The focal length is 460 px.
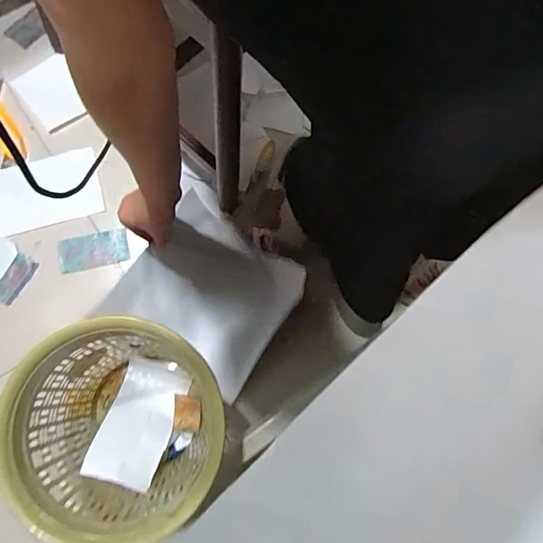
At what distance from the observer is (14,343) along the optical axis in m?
0.776

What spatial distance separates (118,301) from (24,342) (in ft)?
0.718

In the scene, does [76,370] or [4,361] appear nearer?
[76,370]

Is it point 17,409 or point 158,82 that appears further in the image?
point 17,409

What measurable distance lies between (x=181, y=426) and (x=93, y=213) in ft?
1.357

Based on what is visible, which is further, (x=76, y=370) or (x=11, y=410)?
(x=76, y=370)

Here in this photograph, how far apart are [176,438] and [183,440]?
12 mm

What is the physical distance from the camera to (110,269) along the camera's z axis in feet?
2.721

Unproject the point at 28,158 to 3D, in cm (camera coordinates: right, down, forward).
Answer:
(-45.5, -21.1, 84.2)

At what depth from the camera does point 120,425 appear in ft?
2.328

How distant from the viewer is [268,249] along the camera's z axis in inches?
31.82

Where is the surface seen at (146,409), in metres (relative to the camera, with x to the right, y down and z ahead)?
(-0.205, 0.226, 0.747)

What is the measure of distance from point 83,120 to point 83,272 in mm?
300

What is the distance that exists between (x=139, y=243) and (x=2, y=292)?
0.252 meters

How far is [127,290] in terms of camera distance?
0.708m

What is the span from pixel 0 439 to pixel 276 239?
1.619ft

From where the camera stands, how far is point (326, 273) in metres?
0.749

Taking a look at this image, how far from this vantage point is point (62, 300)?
80.7 centimetres

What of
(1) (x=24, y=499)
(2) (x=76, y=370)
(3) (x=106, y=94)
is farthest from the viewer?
(2) (x=76, y=370)

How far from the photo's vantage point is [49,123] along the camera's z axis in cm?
87.4

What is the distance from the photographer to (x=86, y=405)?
72.5cm

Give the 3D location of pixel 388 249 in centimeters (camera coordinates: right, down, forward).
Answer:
(15.9, -3.0, 63.4)

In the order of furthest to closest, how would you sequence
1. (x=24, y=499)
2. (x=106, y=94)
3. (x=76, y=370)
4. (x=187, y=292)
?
(x=187, y=292), (x=76, y=370), (x=24, y=499), (x=106, y=94)
